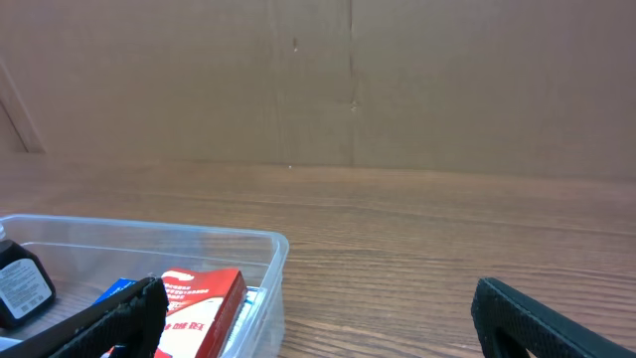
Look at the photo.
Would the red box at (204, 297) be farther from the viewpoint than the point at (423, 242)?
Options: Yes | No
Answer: No
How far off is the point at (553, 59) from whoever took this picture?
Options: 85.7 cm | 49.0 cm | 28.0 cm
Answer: 49.0 cm
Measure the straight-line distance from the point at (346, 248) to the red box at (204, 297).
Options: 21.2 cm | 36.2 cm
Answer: 21.2 cm
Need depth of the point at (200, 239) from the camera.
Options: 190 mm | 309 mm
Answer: 309 mm
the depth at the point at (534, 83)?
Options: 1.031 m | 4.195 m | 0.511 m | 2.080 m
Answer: 0.511 m
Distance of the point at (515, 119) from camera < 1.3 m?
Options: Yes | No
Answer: Yes
